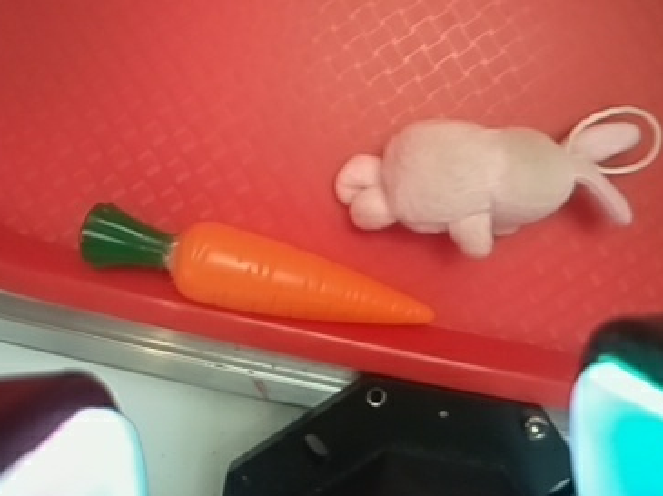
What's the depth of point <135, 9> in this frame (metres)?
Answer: Its depth is about 0.219 metres.
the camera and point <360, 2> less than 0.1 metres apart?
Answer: Nope.
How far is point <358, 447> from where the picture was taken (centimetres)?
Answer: 22.0 centimetres.
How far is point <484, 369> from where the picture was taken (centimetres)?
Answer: About 21.6 centimetres.
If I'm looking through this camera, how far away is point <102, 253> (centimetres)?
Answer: Roughly 20.5 centimetres.
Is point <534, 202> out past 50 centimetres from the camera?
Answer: Nope.
